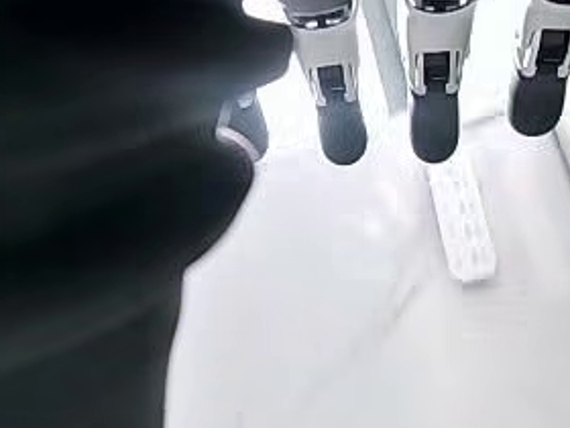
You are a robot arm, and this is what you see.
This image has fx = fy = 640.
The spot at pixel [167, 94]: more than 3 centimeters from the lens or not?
Yes
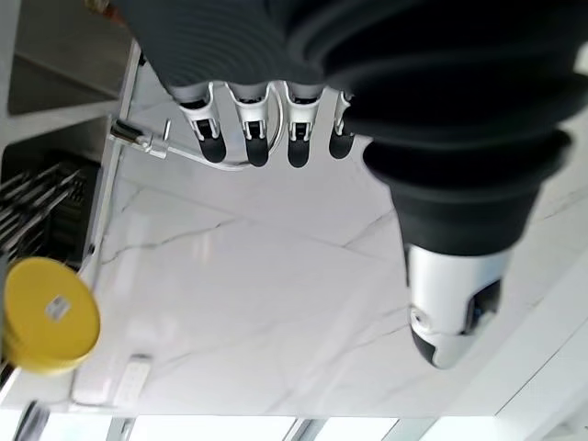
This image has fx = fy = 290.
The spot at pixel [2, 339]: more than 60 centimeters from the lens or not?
No
